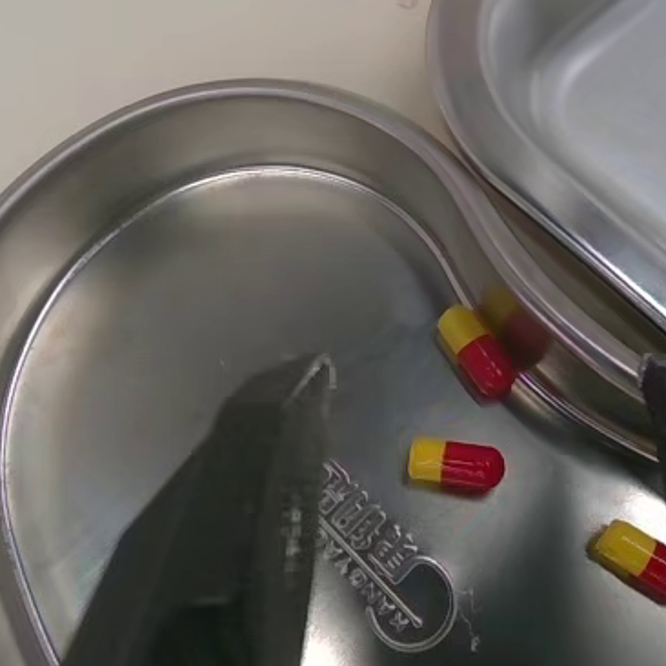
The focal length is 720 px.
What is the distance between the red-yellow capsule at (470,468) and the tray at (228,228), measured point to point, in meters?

0.075m

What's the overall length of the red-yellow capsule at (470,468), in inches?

0.7in

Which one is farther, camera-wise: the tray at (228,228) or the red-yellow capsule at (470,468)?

the tray

